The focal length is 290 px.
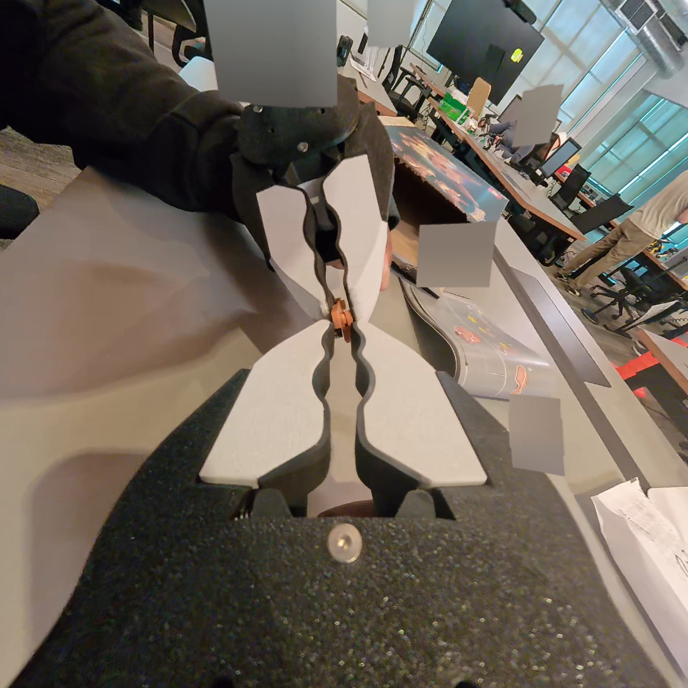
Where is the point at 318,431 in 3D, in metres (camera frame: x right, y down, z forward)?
(-0.007, 0.022, 0.074)

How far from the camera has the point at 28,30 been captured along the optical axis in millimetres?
198

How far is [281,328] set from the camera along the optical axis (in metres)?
0.23

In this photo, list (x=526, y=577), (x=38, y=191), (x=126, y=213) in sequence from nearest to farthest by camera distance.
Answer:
(x=526, y=577)
(x=126, y=213)
(x=38, y=191)

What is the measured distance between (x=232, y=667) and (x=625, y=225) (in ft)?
13.76

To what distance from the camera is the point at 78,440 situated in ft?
0.45

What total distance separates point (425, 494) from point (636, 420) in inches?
22.00

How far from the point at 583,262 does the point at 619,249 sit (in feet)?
1.49

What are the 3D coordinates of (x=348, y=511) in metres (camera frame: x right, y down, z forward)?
(0.002, 0.101, 0.173)

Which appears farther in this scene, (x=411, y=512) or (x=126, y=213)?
(x=126, y=213)

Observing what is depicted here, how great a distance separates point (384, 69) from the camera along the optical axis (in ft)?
12.91

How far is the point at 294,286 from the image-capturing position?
15.1 cm

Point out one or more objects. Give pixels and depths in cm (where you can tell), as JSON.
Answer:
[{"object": "grey table", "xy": [111, 260], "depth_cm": 20.0}, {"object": "dark sleeve", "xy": [130, 123], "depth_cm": 22.2}, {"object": "person", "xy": [625, 238], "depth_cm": 293.2}, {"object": "curled printed sheet", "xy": [495, 353], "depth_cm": 27.4}, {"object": "open picture box", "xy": [439, 175]}]

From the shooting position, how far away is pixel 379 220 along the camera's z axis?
0.15m

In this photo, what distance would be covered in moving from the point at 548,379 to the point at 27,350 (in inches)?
15.62

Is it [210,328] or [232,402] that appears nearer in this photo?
[232,402]

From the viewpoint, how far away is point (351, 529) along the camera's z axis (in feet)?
0.17

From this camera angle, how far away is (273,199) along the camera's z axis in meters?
0.16
